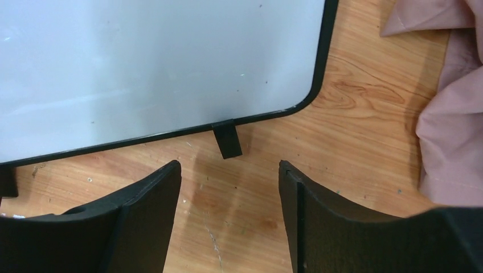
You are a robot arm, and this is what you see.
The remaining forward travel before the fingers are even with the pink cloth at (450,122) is 0.032 m.
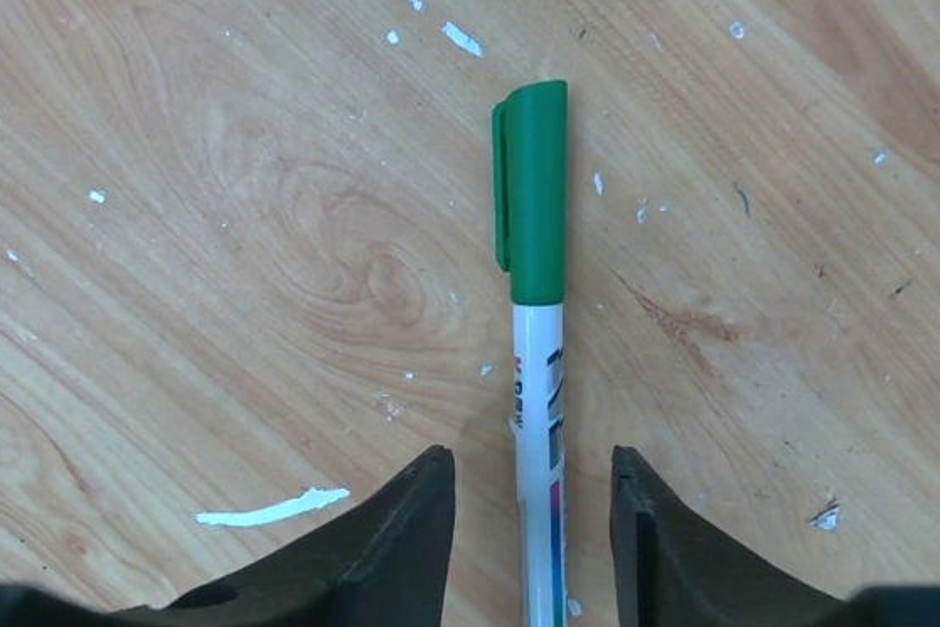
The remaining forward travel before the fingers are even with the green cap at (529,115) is 0.041 m.
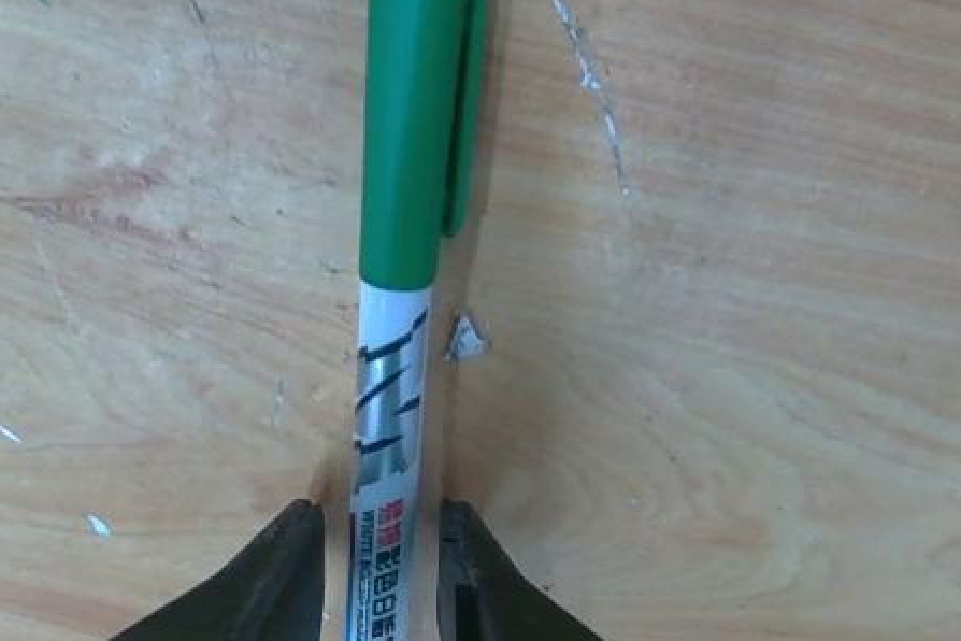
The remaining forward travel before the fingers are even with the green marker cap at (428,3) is 0.027 m.
